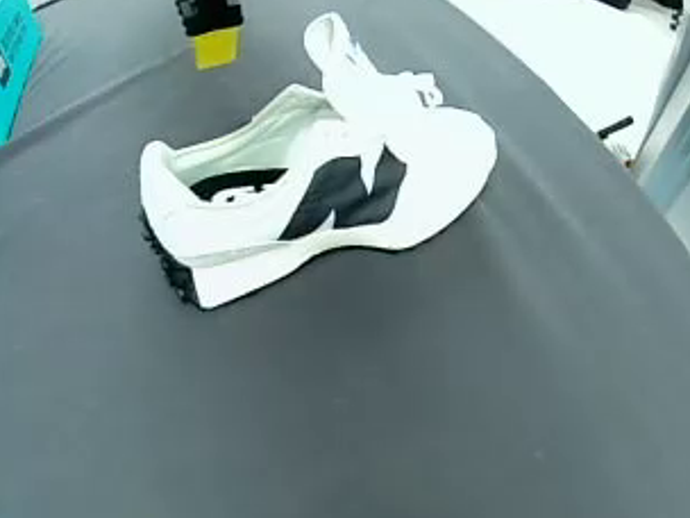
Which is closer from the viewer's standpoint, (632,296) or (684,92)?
(632,296)

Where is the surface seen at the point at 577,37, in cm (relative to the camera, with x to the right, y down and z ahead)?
(129.8, -133.7, 231.8)

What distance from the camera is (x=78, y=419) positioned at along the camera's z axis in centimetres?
28.7

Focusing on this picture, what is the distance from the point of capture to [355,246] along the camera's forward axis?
377 mm

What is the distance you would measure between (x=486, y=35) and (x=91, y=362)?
0.635 meters

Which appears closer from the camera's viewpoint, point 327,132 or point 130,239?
point 327,132

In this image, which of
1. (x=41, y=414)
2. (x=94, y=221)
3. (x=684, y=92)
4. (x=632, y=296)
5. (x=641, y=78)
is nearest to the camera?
(x=41, y=414)

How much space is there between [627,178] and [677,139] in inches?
11.78

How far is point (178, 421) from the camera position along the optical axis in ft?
0.952

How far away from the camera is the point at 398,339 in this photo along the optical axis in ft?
1.084

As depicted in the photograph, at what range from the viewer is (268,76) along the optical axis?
52.8cm

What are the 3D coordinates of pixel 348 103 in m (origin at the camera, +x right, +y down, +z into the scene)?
(0.002, -0.103, 0.303)

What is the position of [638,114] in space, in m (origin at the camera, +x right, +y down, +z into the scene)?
(1.351, -0.749, 1.883)

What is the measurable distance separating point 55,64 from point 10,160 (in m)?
0.228

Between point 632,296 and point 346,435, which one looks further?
point 632,296

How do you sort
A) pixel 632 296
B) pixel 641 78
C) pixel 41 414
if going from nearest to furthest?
pixel 41 414
pixel 632 296
pixel 641 78

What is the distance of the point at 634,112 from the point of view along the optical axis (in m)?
1.890

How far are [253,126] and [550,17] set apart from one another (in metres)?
2.847

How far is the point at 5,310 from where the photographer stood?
0.339m

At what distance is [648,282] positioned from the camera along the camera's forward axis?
1.221ft

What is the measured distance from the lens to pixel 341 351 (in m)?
0.324

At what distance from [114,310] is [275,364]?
138 mm

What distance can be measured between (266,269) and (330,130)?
0.353 feet
